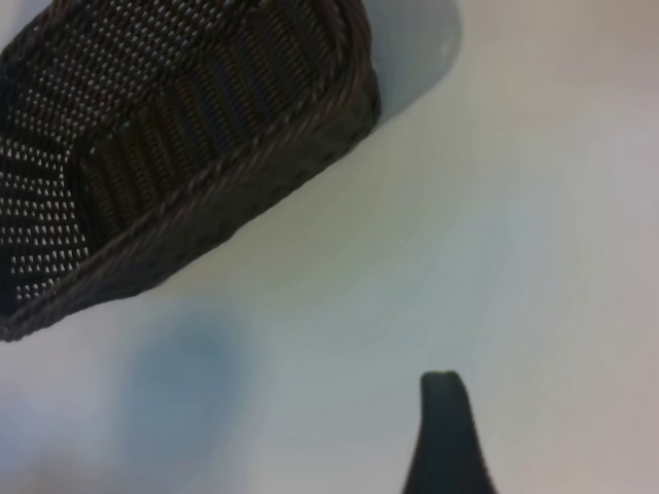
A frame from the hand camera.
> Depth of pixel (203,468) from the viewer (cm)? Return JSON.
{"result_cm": 35}
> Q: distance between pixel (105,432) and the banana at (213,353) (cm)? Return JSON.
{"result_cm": null}
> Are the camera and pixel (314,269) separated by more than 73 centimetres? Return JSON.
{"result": false}
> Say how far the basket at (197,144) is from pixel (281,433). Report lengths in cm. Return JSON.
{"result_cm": 22}
